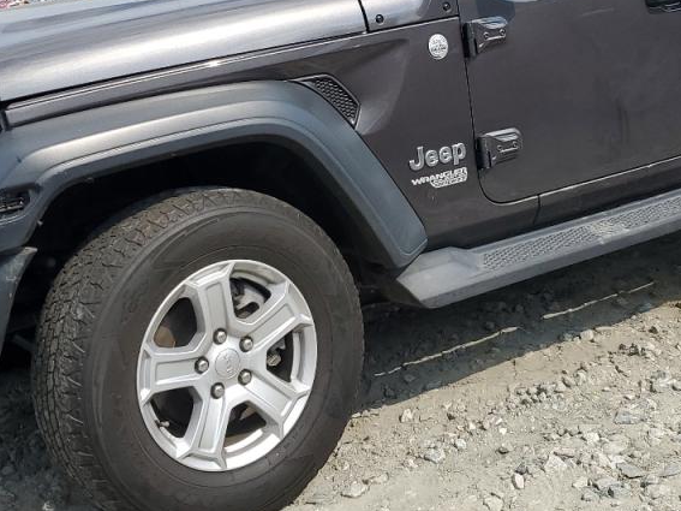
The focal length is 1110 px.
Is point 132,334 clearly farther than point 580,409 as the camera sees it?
No

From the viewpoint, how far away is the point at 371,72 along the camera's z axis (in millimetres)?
3335

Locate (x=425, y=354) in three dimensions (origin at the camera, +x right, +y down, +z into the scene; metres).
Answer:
(0.34, 0.38, 4.41)

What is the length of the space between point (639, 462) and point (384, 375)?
114 centimetres

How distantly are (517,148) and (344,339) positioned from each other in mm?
889

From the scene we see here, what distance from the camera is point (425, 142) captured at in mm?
3460

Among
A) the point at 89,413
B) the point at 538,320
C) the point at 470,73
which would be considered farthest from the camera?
the point at 538,320

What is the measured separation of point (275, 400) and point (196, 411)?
0.76ft

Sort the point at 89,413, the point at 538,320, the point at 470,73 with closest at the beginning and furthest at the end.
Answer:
1. the point at 89,413
2. the point at 470,73
3. the point at 538,320

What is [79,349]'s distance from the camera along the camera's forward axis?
293 centimetres

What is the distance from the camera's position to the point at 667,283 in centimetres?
485

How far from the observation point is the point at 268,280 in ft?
10.4

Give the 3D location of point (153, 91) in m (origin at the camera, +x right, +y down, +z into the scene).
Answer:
(-0.51, -0.45, 3.03)

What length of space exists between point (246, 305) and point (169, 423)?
1.29 ft

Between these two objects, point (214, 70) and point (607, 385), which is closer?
point (214, 70)

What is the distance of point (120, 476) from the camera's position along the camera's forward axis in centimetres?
301

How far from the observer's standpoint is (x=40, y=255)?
3.40 metres

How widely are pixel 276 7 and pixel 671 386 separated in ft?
6.28

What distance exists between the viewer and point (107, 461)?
298 centimetres

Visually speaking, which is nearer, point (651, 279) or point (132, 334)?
point (132, 334)

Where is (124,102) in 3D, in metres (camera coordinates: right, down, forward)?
(-0.59, -0.42, 3.01)

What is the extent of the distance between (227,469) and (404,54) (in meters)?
1.33

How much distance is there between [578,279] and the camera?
4.95 m
